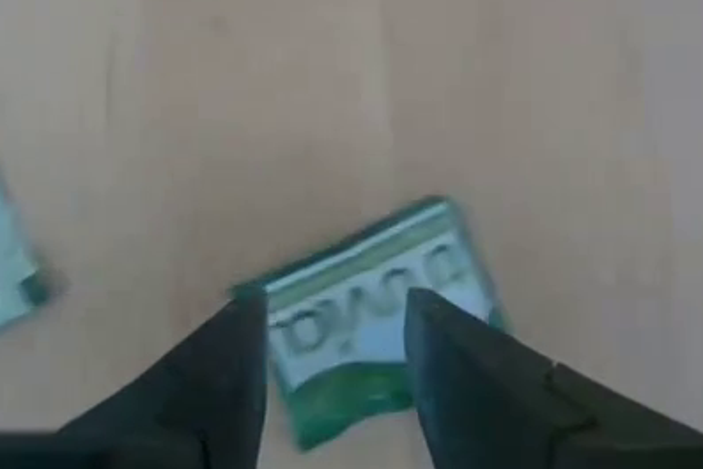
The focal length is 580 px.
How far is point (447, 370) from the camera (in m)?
0.085
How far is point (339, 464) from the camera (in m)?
0.122
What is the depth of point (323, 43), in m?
0.120
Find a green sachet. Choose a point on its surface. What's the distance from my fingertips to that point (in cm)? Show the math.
Where the fingertips would meet: pixel (329, 315), depth ≈ 10.9 cm
Green sachet: pixel (337, 292), depth ≈ 12.0 cm
Ahead = object depth − fingertip depth = 12.0 − 10.9 = 1.1 cm
Right of the fingertips ≈ 0.3 cm
Down from the fingertips ≈ -0.3 cm
Distance = √(ahead² + right² + down²) = √(1.1² + 0.3² + (-0.3)²) = 1.2 cm
